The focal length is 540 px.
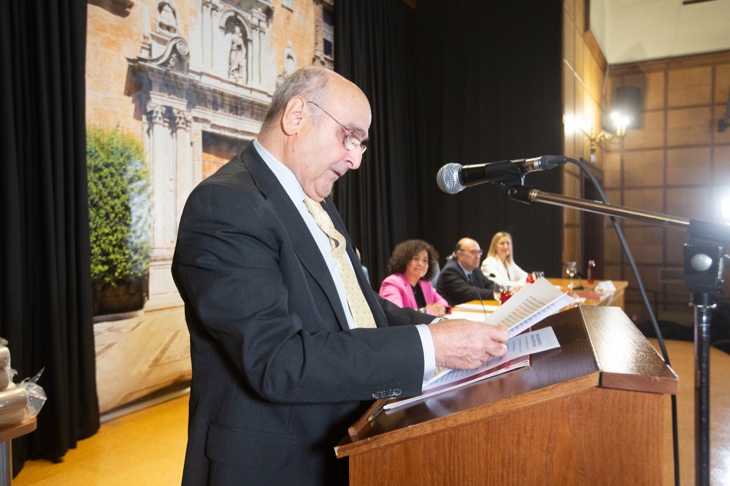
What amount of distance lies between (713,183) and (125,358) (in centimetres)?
869

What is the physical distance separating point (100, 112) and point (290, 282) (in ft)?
9.87

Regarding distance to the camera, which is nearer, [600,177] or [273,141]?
[273,141]

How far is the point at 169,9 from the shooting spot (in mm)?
3942

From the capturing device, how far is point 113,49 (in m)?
3.56

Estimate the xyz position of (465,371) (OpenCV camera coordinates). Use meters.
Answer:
(0.20, 0.25, 1.07)

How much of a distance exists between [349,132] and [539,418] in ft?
2.52

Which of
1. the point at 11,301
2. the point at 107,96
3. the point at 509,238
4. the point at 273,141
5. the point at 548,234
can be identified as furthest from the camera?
the point at 548,234

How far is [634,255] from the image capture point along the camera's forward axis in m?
8.93

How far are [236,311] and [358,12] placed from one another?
592 cm

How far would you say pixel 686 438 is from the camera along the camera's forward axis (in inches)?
139

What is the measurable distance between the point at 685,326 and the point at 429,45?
5.65 metres

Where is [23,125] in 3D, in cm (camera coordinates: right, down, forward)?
(-195, -67, 306)

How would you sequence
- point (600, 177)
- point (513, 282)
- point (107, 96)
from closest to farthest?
point (107, 96), point (513, 282), point (600, 177)

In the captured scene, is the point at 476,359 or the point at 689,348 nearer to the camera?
the point at 476,359

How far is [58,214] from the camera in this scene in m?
3.14

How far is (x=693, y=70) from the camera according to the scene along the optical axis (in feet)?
28.2

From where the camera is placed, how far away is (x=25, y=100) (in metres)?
3.06

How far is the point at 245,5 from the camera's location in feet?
15.1

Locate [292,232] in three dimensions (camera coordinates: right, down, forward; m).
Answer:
(-0.15, -0.02, 1.15)

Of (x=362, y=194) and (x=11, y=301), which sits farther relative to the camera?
(x=362, y=194)

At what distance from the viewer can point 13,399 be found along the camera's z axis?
4.77 feet

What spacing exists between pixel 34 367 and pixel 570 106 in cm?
654
